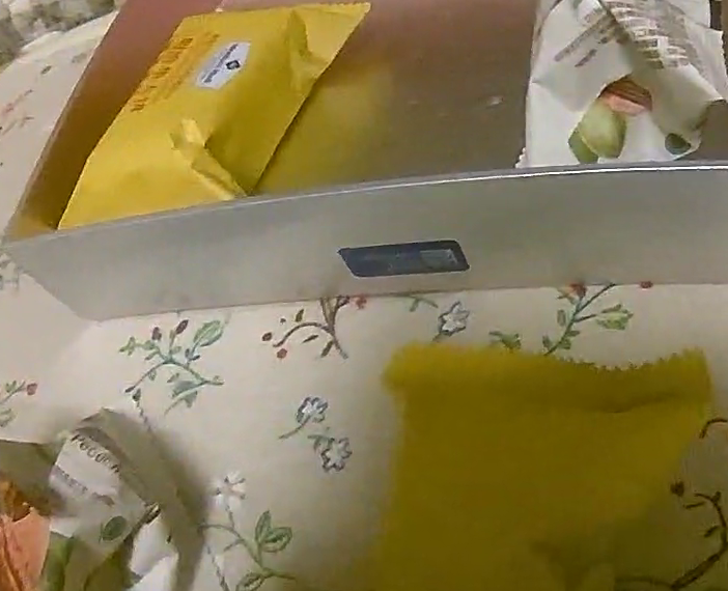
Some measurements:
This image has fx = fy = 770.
the point at (x=704, y=527) distance from lens:
155 mm
range to the point at (x=108, y=108):
271 mm
the point at (x=496, y=254) observed depth:
195 mm
the point at (x=470, y=178) range from camera:
172 mm
distance from the point at (x=260, y=225) to the point at (x=496, y=254):
61 mm
